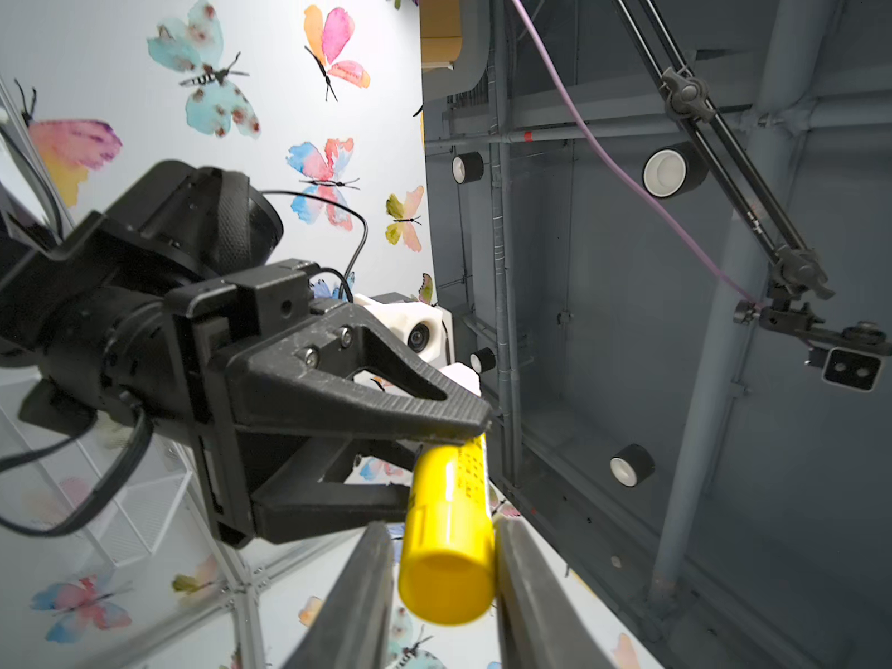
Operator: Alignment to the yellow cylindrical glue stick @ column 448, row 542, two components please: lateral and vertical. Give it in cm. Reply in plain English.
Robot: Relative to where the gripper currently aims, the yellow cylindrical glue stick @ column 448, row 542 lies 0.3cm to the right and 0.8cm up.
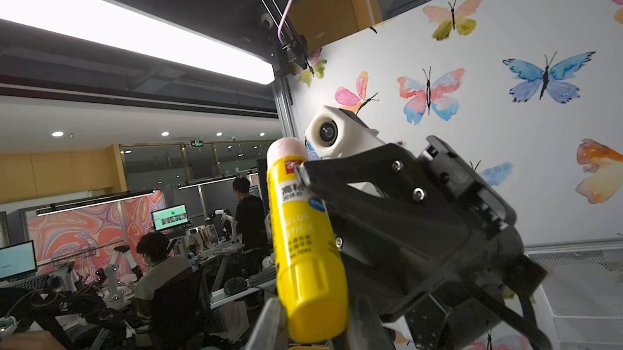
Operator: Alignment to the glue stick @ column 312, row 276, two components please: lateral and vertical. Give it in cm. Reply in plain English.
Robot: Relative to where the gripper currently aims, the glue stick @ column 312, row 276 lies 0.0cm to the right and 1.5cm up.
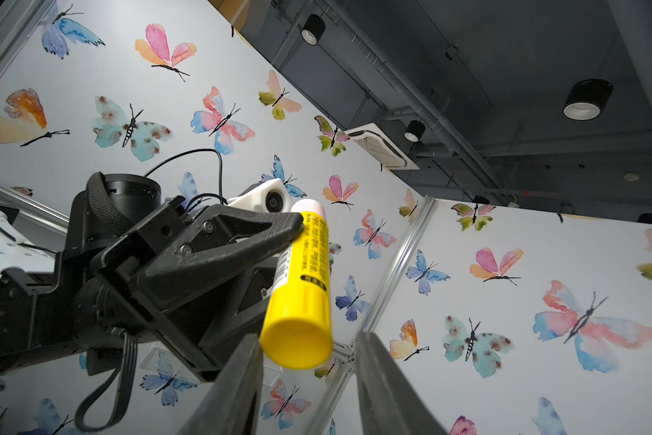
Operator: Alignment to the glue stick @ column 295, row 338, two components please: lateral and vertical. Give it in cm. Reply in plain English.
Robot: Relative to where the gripper currently aims, the glue stick @ column 295, row 338 lies 0.3cm to the left and 1.6cm up.
